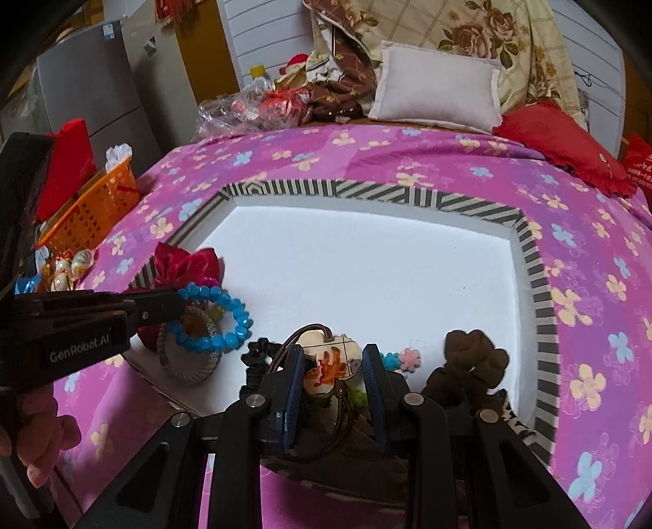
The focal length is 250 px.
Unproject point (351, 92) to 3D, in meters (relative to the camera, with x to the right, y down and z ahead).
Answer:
(0.071, -0.599, 0.589)

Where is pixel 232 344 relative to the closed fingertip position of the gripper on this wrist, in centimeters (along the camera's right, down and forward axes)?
(-6.8, 0.2, 3.5)

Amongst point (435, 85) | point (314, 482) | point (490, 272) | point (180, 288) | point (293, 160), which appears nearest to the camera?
point (314, 482)

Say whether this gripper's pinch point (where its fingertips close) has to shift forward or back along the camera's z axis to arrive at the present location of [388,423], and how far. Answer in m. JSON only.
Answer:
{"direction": "back", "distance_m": 0.060}

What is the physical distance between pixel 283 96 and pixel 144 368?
0.896 meters

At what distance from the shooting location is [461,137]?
1.025 ft

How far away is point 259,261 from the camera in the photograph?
22.4 cm

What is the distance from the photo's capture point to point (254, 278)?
21.0 centimetres

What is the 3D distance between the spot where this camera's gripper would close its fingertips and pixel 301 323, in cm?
5.0

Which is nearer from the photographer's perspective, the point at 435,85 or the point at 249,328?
the point at 249,328

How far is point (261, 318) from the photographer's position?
18.3 centimetres

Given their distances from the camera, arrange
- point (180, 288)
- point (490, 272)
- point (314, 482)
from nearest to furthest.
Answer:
1. point (314, 482)
2. point (490, 272)
3. point (180, 288)

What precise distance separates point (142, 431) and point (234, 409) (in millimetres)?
145

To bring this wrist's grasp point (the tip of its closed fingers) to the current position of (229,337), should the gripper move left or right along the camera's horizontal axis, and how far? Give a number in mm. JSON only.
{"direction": "left", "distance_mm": 71}

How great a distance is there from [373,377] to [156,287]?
20.4cm

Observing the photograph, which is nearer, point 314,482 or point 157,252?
point 314,482

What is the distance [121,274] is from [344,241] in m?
0.317

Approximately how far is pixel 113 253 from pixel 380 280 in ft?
1.438

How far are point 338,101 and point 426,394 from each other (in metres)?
0.792

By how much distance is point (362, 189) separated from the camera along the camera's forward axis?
0.220 m

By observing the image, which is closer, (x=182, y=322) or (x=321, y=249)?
(x=182, y=322)

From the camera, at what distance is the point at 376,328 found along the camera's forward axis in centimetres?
16.2

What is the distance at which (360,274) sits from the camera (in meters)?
0.194

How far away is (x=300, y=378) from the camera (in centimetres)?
10.0

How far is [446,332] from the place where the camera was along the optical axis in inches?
5.93

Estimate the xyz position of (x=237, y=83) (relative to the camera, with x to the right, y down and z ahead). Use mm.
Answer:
(-436, -997, 852)

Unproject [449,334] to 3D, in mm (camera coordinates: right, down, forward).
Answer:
(73, 27, 137)
